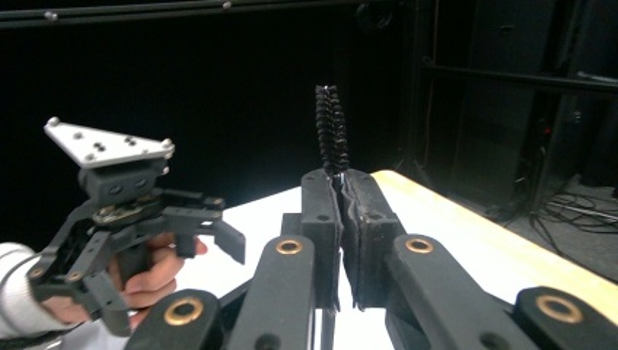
Q: how far is it pixel (389,60) to pixel (239,98)
Use centimetres. Leave out the unit.
A: 74.3
Q: Report the point-to-point distance between pixel (191,156) and pixel (92,95). Use centimetres. Leave out the unit.
A: 34.6
Q: Which one's nearer, pixel (191,156) or pixel (147,43)?
A: pixel (147,43)
Q: Is it pixel (389,60) or pixel (92,95) that's closer to the camera?
A: pixel (92,95)
Q: Who is nearer to the camera, pixel (373,161) or pixel (239,98)?
A: pixel (239,98)
